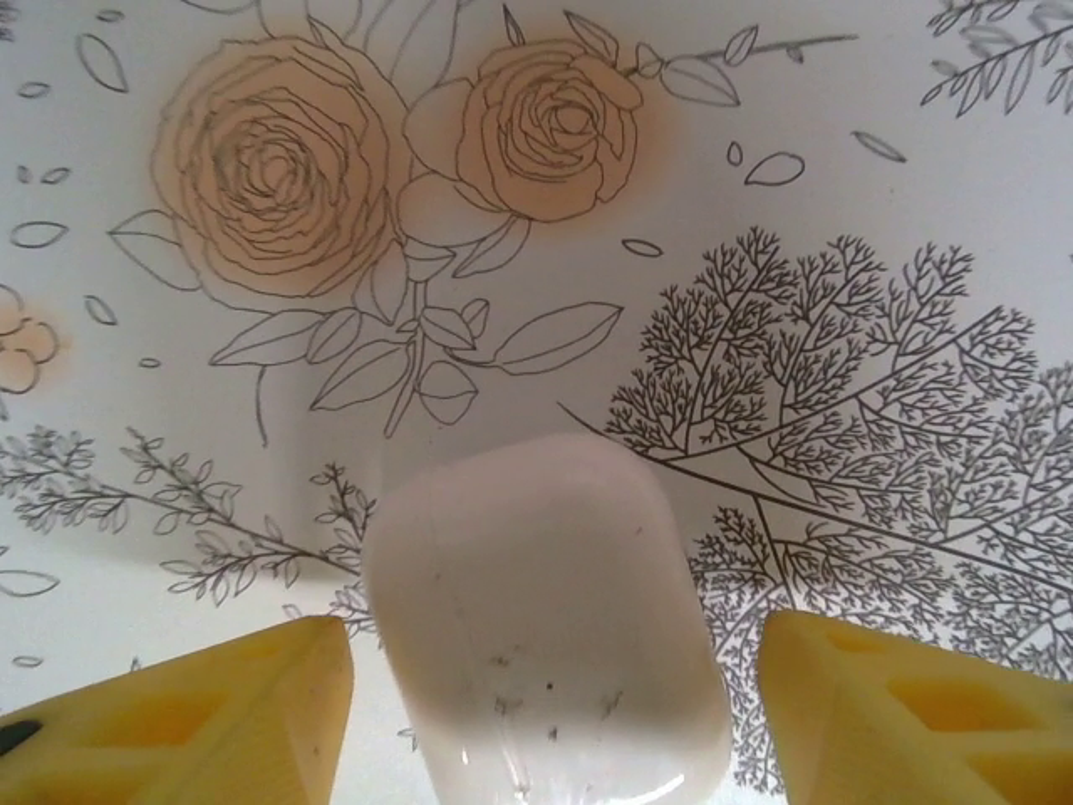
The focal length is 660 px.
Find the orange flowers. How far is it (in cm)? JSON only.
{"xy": [284, 170], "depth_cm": 9.9}
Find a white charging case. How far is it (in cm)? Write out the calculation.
Position in the image: (544, 621)
Edge pixels: (399, 686), (696, 596)
Apparent size = sqrt((696 - 399)^2 + (686 - 596)^2) = 310 px
True size ≈ 4.3 cm
Distance from the camera = focal length * true size / apparent size = 660 * 4.3 / 310 = 9.2 cm
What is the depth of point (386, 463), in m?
0.104
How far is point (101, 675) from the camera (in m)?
0.111
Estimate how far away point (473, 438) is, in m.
0.103
